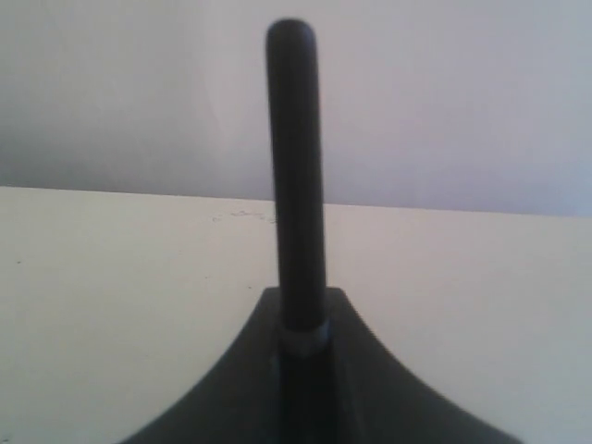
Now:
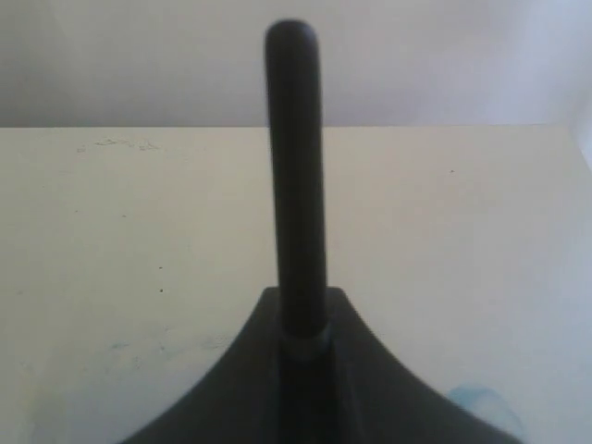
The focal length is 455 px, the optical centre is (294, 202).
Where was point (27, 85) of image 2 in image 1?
[175, 158]
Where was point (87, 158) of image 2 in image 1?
[219, 226]
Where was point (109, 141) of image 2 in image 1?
[240, 212]
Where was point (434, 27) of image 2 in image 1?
[590, 109]
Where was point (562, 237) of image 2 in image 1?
out of view
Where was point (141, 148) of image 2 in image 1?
[269, 220]
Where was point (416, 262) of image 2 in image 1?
[578, 378]
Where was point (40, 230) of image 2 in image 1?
[171, 292]
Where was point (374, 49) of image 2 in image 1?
[517, 131]
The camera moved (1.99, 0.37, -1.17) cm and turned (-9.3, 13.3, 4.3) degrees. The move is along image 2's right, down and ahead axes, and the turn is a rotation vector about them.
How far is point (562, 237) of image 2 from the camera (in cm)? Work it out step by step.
Match in image 1: out of view, so can't triangulate
Depth by eye: about 37.8 cm
